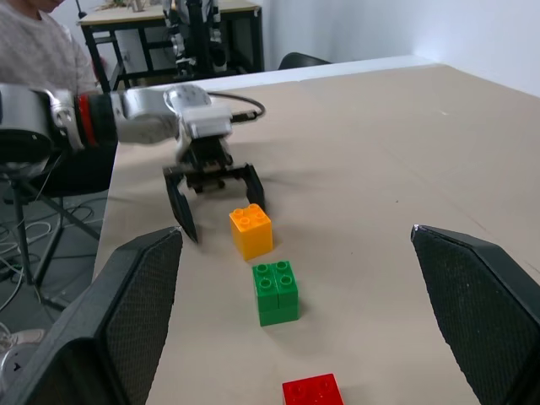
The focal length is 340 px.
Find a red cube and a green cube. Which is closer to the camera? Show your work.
Red cube: pixel (319, 390), depth ~ 17.6 cm
Green cube: pixel (263, 274), depth ~ 24.6 cm
Depths: 17.6 < 24.6
Closer to the camera: red cube
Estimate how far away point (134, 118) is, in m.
0.349
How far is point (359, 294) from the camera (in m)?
0.273
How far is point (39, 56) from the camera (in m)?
1.053
